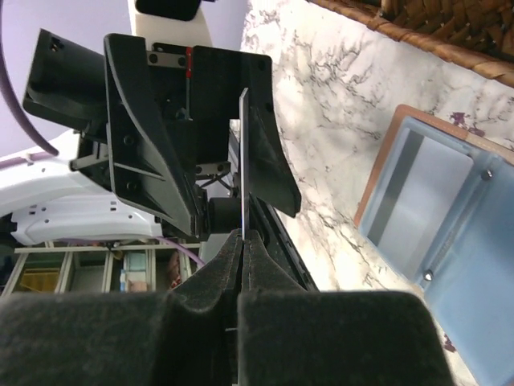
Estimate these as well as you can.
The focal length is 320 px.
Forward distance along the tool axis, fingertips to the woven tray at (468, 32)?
Estimated 7.7 cm.
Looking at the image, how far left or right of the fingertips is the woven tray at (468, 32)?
For the woven tray at (468, 32): 10.9 cm to the right.
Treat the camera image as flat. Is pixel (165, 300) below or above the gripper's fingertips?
Pixel (165, 300) appears below the gripper's fingertips in the camera image.
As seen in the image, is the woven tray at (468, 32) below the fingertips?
No.
